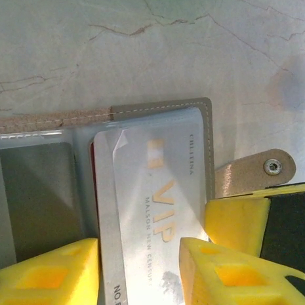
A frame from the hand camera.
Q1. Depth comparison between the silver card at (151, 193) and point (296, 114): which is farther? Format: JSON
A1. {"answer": "point (296, 114)"}

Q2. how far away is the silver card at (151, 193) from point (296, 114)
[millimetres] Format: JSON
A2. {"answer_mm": 159}

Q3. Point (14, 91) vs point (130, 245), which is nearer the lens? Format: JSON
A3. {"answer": "point (14, 91)"}

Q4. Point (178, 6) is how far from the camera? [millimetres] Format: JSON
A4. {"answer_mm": 118}

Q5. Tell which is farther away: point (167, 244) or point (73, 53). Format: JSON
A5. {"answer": "point (167, 244)"}

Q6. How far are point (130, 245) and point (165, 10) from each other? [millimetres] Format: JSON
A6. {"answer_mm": 100}

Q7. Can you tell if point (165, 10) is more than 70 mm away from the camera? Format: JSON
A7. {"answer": true}

